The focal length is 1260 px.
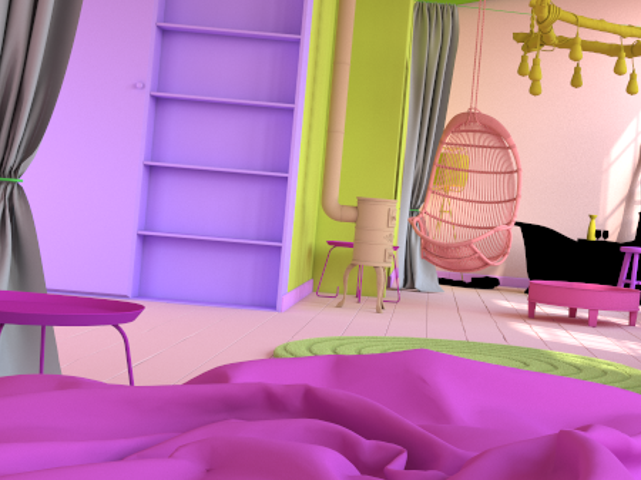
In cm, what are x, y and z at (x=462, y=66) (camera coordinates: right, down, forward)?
(157, -193, 1390)

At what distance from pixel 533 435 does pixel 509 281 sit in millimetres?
11893

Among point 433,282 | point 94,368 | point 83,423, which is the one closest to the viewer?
point 83,423

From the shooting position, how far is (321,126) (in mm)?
10380

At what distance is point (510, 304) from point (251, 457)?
9646 millimetres

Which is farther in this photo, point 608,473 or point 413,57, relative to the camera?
point 413,57

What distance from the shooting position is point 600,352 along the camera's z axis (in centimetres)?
758

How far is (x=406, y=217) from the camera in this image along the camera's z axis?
11.9 metres

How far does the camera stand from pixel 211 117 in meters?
8.89

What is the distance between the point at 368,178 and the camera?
424 inches

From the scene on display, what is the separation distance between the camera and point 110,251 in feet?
28.6

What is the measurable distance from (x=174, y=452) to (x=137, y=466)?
8 cm

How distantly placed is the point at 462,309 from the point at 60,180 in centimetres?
331

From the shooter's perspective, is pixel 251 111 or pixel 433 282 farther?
pixel 433 282

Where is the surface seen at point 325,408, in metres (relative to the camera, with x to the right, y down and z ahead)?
(0.01, 0.27, 2.08)

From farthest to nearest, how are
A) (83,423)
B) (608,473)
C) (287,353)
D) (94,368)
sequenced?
1. (287,353)
2. (94,368)
3. (83,423)
4. (608,473)

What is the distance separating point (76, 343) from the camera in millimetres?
6182

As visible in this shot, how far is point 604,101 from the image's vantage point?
1377 centimetres

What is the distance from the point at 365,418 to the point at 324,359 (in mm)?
407

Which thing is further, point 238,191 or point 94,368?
point 238,191

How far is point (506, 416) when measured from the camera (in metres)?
2.37

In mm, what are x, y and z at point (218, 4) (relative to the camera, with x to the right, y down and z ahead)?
(-700, -1633, 8863)

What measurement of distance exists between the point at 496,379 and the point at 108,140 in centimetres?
656
